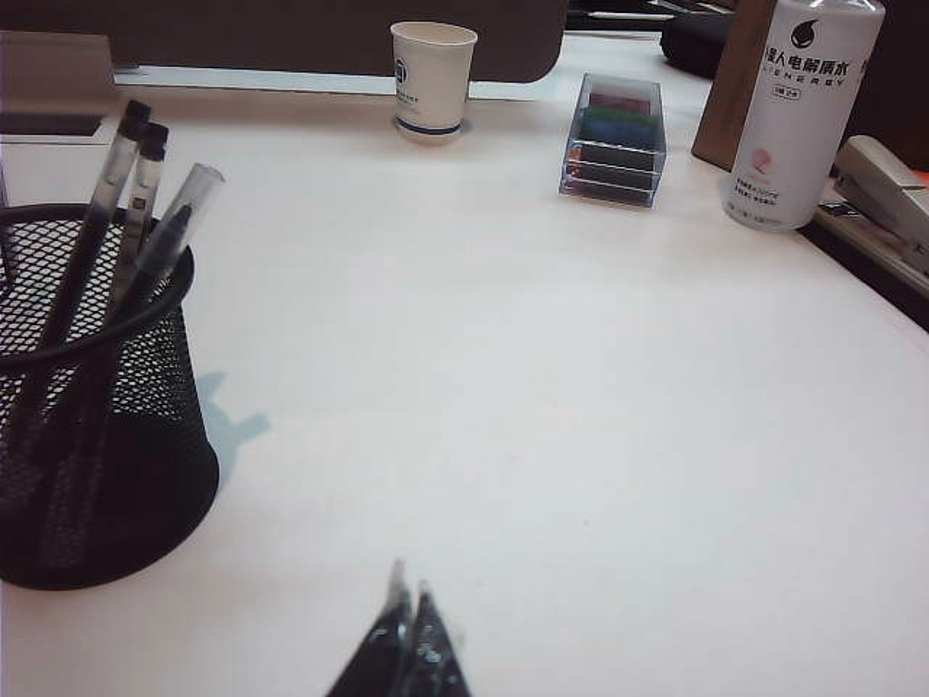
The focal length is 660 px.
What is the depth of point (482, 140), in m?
0.605
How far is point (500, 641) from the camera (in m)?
0.219
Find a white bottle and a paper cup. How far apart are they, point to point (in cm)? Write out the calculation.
White bottle: at (820, 39), depth ≈ 41.8 cm
Paper cup: at (433, 51), depth ≈ 52.7 cm
Difference across the image ≈ 25.5 cm
Depth difference = 52.7 − 41.8 = 10.9 cm
Straight-line distance = √(difference across the image² + depth difference²) = √(25.5² + 10.9²) = 27.7 cm
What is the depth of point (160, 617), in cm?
21.5
